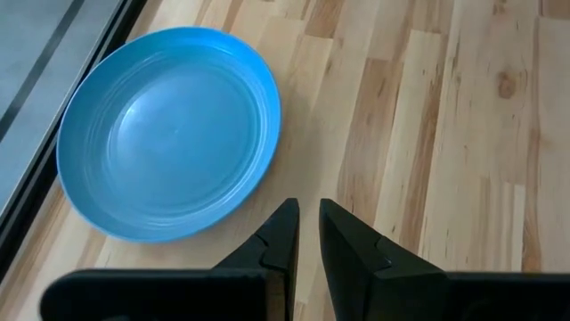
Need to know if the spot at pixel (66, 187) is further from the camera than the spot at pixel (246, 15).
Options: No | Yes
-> No
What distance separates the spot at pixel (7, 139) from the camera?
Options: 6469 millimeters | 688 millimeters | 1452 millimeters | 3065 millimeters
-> 1452 millimeters
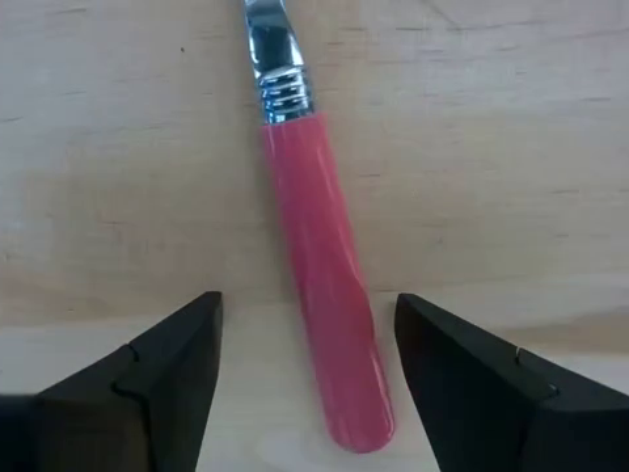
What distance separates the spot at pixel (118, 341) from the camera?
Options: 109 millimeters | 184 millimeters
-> 109 millimeters
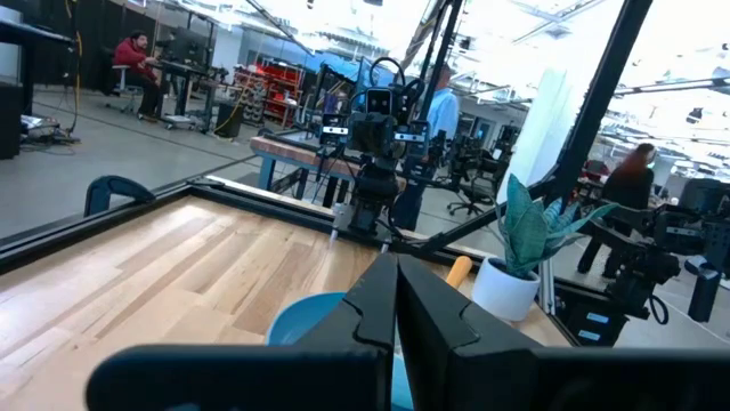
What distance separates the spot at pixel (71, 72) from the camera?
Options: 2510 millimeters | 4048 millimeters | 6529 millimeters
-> 4048 millimeters
